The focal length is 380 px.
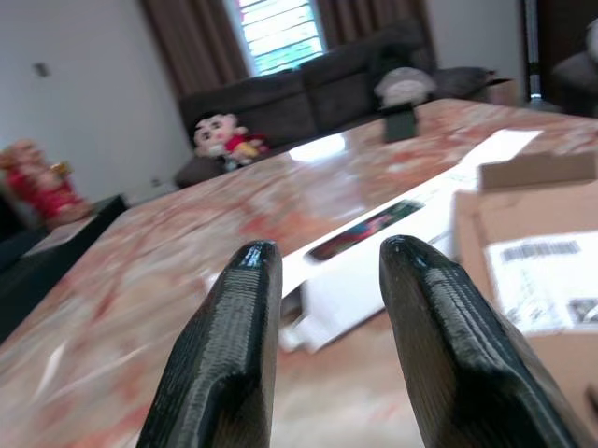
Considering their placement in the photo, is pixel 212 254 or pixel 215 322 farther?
pixel 212 254

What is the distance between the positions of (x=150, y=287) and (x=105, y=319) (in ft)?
0.225

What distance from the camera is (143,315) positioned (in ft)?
1.549

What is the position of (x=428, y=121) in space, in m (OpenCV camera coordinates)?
(0.274, -0.223, 0.837)

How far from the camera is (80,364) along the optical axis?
16.51 inches

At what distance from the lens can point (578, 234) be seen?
1.010 ft

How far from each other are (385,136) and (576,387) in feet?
2.082

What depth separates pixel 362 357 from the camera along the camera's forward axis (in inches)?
11.81

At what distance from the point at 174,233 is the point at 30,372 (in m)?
0.320

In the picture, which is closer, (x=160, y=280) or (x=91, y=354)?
(x=91, y=354)

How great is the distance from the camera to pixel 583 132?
53.6cm

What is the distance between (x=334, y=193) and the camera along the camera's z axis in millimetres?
629

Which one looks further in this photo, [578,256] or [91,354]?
[91,354]

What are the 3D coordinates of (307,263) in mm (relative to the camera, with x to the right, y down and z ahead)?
(4, 41, 388)

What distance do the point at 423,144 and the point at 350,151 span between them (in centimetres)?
16.2

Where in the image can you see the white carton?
(374, 253)

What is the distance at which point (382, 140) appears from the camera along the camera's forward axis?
81.9 cm

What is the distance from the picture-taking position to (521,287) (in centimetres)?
28.2
